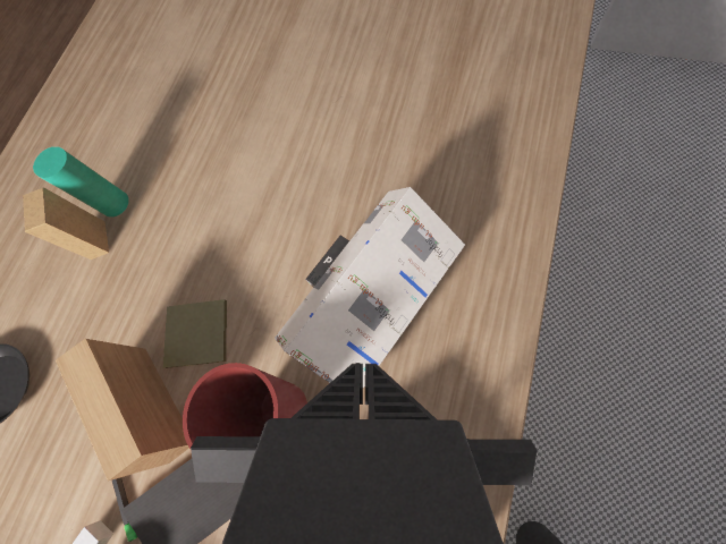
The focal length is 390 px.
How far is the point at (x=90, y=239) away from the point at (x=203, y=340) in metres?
0.170 m

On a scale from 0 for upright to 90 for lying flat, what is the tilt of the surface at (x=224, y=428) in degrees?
5 deg

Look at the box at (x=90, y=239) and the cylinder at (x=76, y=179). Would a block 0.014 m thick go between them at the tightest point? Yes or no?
no

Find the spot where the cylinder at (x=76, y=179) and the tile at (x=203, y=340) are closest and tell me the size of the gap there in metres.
0.139 m

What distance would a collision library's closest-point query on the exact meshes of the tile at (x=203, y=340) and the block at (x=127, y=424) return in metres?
0.009 m

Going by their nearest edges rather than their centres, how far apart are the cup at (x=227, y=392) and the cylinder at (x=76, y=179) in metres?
0.268 m

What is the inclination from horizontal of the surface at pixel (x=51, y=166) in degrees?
0 deg

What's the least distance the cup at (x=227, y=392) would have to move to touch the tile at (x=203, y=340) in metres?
0.052 m

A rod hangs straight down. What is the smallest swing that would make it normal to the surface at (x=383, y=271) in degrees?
38 deg

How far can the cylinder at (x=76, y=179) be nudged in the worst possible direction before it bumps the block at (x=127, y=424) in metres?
0.167 m

